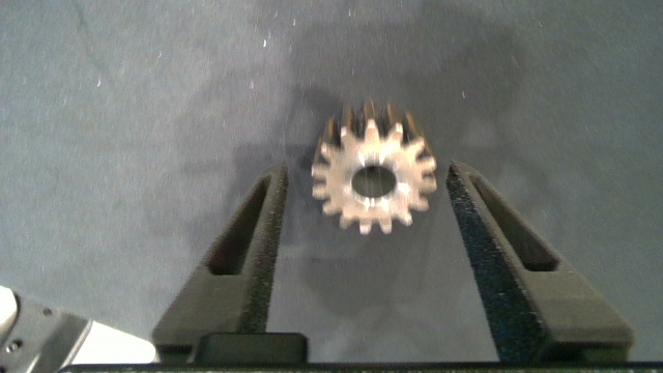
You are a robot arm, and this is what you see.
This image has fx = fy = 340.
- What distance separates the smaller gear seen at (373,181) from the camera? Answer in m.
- 0.111 m
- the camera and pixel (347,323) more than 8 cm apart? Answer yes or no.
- yes
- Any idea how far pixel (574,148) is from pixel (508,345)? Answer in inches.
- 3.5 in
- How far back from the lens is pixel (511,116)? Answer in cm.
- 12.2 cm
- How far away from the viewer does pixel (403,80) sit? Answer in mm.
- 117 mm
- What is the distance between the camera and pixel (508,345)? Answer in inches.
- 3.1 in
